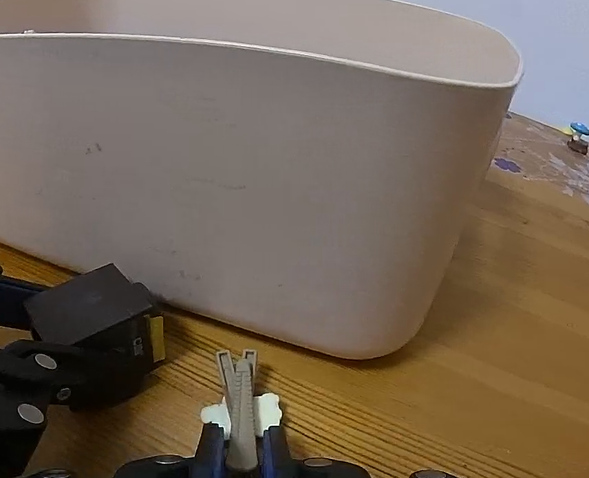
Is point (165, 82) less than 6 centimetres from the camera?
1. Yes
2. No
2
Distance of point (48, 175) relative to point (421, 236)?
1. 19.8 centimetres
2. 28.6 centimetres
3. 13.8 centimetres
4. 9.6 centimetres
3
which of point (48, 175) and point (421, 236) does the camera see from farther away
1. point (48, 175)
2. point (421, 236)
1
